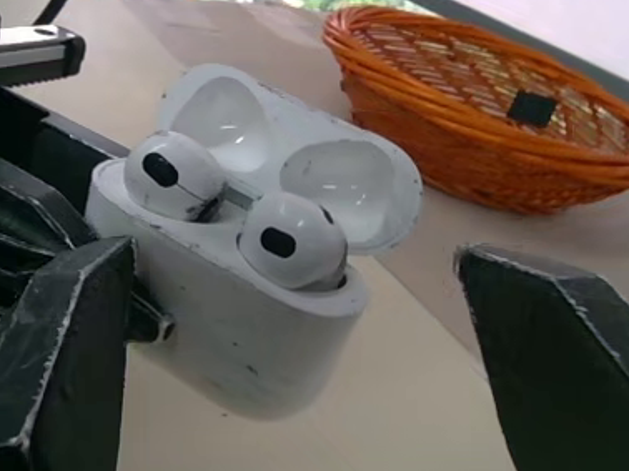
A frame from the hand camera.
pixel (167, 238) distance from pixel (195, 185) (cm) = 1
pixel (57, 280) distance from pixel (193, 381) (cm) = 4
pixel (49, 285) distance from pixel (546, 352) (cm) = 6
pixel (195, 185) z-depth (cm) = 11
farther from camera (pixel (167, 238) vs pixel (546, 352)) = pixel (167, 238)
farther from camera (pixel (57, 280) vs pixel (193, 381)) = pixel (193, 381)
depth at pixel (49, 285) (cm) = 8
